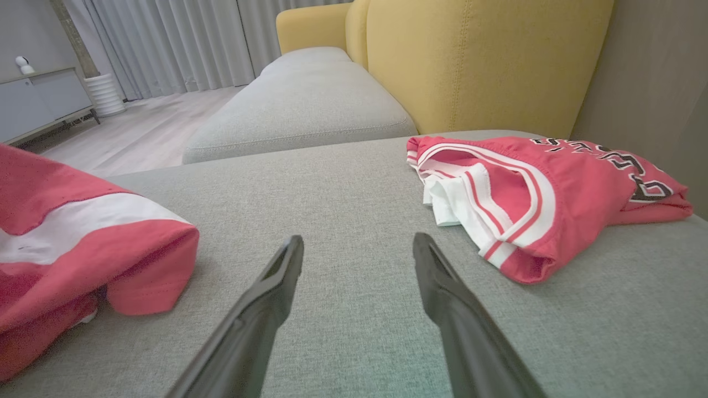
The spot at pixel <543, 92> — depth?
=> about 51.9 centimeters
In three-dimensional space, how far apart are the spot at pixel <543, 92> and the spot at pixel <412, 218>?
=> about 49.2 centimeters
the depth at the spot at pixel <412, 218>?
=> about 23.8 centimeters
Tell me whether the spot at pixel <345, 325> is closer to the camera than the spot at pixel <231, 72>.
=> yes
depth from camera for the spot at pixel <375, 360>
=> about 14.9 centimeters
